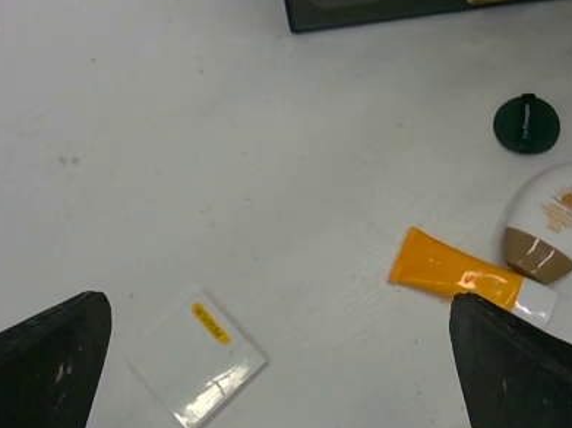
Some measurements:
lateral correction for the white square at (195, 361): left
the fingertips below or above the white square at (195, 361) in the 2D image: above
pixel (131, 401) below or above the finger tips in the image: below
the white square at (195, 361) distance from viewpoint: 41.9 cm
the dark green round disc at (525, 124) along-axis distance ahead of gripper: 27.4 cm
